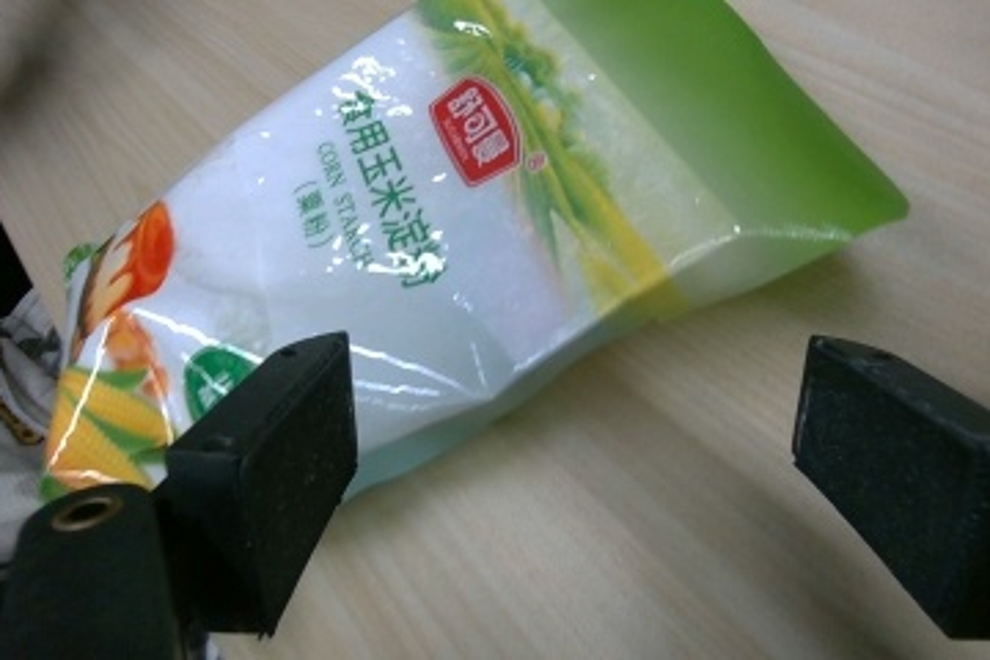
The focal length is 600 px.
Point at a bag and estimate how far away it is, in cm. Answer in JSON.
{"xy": [463, 235], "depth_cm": 14.2}
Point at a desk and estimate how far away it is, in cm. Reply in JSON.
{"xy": [655, 523], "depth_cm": 13.3}
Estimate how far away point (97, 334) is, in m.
0.145
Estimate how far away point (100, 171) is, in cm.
27.6
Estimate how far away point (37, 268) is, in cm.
27.4
